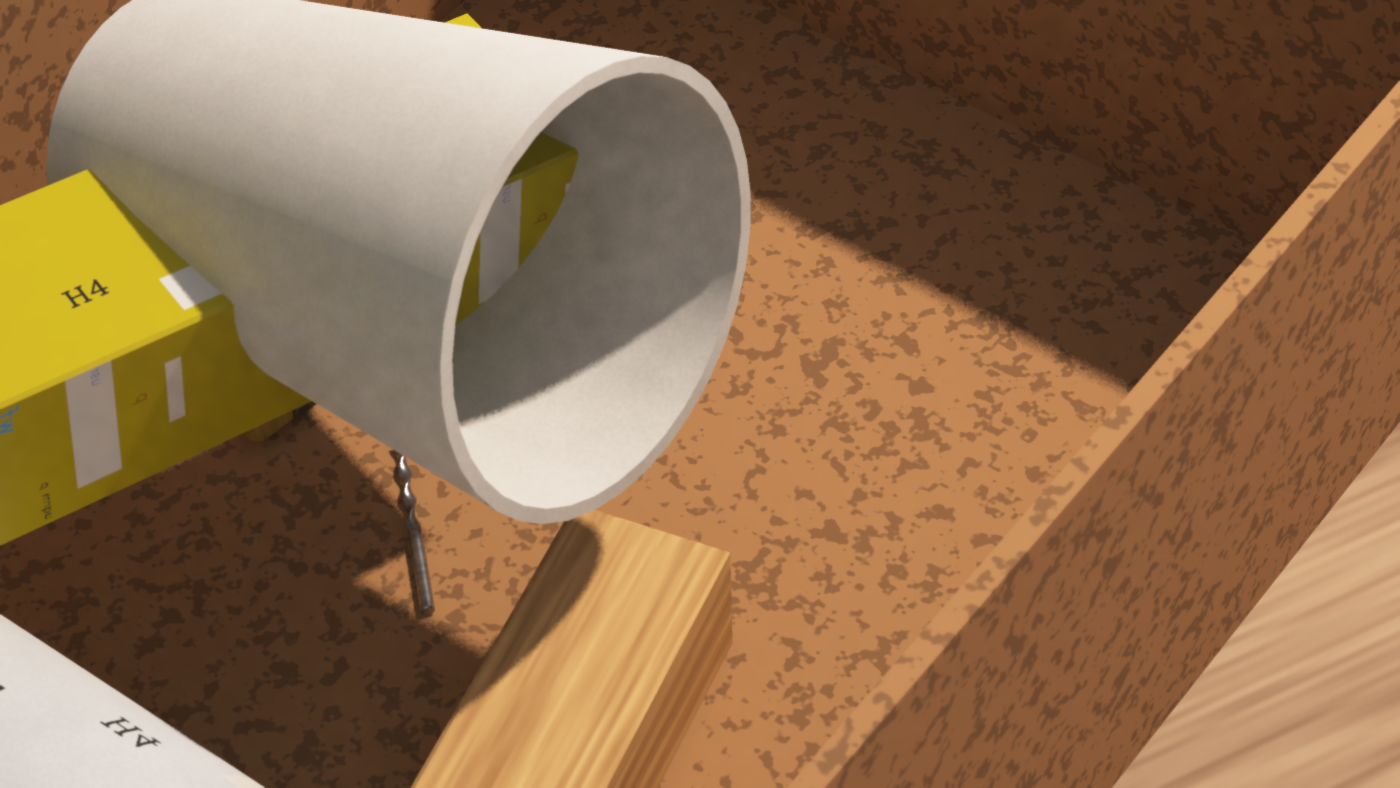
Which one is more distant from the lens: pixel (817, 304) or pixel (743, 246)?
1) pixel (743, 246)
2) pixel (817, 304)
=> 2) pixel (817, 304)
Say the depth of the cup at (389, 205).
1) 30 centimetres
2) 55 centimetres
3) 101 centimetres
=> 2) 55 centimetres
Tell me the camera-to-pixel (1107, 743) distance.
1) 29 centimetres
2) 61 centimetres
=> 2) 61 centimetres
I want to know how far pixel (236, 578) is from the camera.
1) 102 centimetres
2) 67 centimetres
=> 2) 67 centimetres
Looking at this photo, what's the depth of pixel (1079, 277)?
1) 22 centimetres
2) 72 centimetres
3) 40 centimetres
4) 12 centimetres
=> 2) 72 centimetres
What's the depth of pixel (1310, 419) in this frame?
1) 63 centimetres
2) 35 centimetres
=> 1) 63 centimetres
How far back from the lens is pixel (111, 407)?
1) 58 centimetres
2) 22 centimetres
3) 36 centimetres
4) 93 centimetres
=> 1) 58 centimetres
